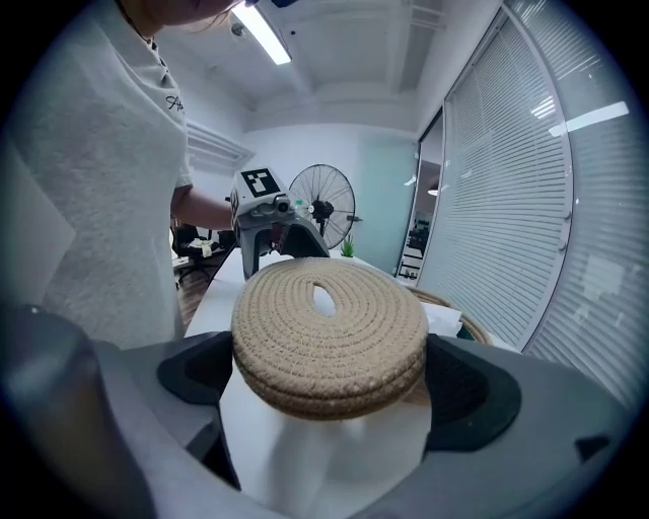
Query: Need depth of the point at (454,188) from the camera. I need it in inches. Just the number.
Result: 34.2
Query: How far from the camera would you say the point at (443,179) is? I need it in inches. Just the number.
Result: 40.6
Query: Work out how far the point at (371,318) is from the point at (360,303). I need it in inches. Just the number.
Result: 0.5
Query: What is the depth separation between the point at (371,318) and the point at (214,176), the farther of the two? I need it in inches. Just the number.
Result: 80.3
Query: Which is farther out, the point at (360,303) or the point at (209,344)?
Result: point at (360,303)
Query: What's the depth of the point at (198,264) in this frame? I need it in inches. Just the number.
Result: 75.0
